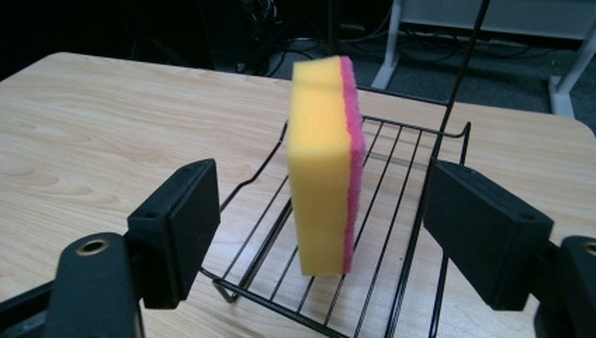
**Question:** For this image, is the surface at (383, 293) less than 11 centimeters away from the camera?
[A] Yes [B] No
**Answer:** B

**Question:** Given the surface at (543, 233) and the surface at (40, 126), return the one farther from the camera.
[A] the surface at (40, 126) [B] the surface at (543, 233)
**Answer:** A

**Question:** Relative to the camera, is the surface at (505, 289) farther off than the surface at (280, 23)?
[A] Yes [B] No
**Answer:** B

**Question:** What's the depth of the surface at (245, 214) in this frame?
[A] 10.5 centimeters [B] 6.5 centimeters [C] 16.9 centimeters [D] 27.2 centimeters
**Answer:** D

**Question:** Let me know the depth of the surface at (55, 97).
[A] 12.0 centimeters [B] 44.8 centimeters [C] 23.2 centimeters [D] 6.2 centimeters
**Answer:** B

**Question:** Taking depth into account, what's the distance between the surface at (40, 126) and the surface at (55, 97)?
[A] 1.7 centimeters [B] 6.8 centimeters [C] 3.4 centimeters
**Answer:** B

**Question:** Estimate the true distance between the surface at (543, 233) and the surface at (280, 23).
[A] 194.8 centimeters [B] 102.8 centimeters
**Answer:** A

